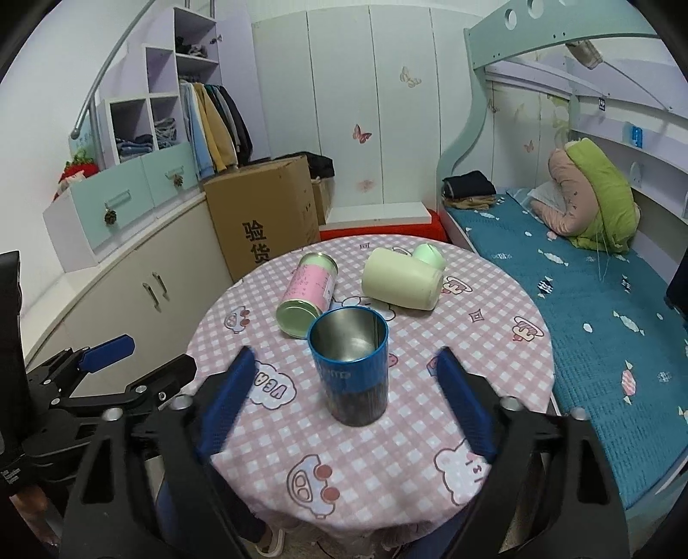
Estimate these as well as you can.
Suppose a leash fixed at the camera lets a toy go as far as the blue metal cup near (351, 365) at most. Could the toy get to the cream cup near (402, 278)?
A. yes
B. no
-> B
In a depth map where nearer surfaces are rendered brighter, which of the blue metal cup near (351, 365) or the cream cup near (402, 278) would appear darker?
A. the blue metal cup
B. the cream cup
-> B
